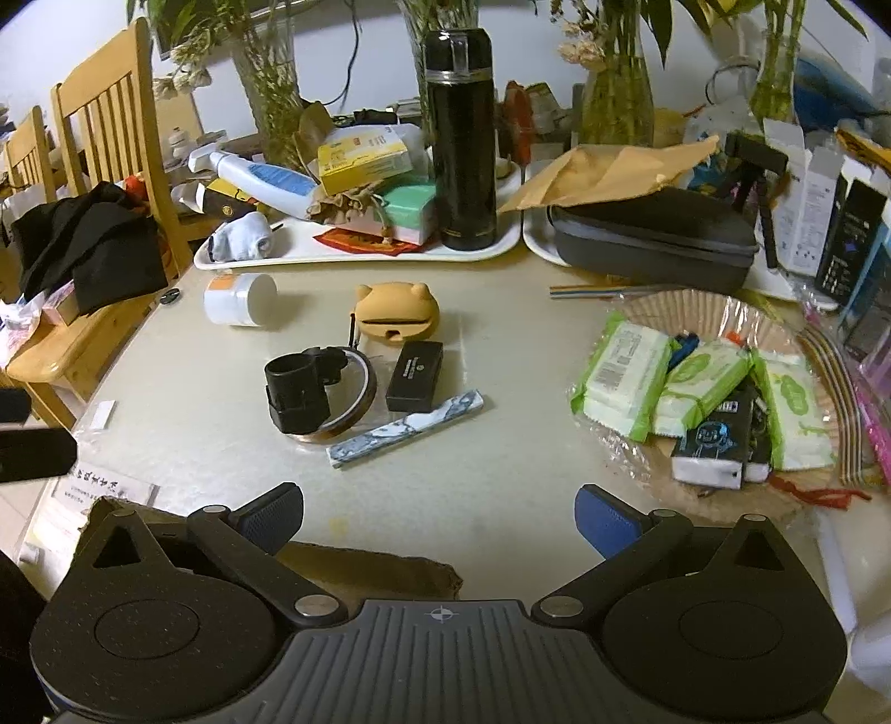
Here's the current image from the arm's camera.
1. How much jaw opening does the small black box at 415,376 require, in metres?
Around 0.036 metres across.
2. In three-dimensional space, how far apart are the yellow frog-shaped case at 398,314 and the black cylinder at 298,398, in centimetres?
Approximately 10.3 centimetres.
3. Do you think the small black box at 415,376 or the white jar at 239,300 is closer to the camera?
Going with the small black box.
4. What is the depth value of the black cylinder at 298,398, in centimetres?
I'd say 27.7 centimetres.
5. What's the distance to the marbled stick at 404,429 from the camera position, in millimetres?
It's about 293 millimetres away.
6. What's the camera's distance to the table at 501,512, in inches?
Depth: 10.1 inches.
